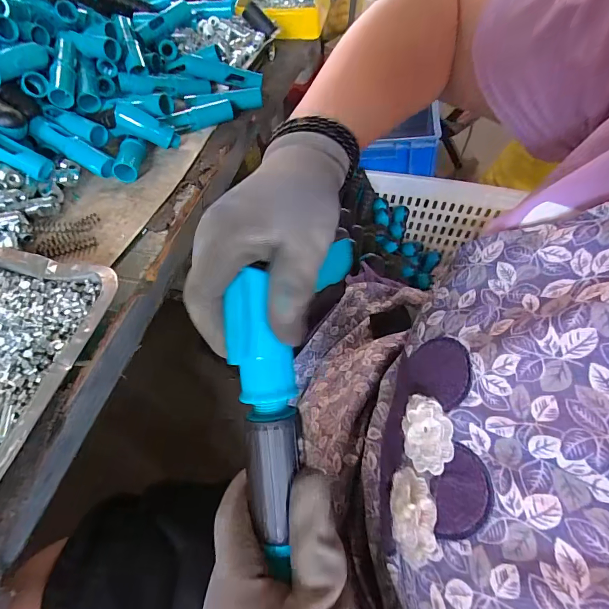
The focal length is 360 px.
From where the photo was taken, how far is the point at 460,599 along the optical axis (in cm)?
16.3

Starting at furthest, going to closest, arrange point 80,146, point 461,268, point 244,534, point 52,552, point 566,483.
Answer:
point 80,146
point 52,552
point 461,268
point 244,534
point 566,483

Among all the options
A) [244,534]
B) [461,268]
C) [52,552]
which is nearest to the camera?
[244,534]

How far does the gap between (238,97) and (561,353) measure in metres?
0.57

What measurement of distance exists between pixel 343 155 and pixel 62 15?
67.3 cm

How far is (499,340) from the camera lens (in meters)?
0.19

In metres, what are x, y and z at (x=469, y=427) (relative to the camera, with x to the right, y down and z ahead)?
(0.080, 0.058, 0.187)

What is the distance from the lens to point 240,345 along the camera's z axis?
0.19 metres

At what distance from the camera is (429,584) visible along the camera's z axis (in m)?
0.18

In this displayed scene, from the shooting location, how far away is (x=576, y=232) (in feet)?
0.61

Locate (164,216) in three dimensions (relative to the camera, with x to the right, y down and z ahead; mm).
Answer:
(-168, -107, 406)

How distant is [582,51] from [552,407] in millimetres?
203

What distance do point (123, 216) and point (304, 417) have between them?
31.1 centimetres

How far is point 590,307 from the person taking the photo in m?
0.17

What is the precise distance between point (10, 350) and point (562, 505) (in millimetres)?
378

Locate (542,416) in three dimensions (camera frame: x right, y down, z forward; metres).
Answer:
(0.103, 0.047, 0.167)

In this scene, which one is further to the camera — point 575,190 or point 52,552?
point 52,552

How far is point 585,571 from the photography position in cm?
14.9

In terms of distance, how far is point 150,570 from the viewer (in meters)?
0.33

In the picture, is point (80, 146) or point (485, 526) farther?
point (80, 146)

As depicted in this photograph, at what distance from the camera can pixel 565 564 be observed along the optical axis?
0.15m

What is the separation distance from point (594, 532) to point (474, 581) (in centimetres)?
5.0
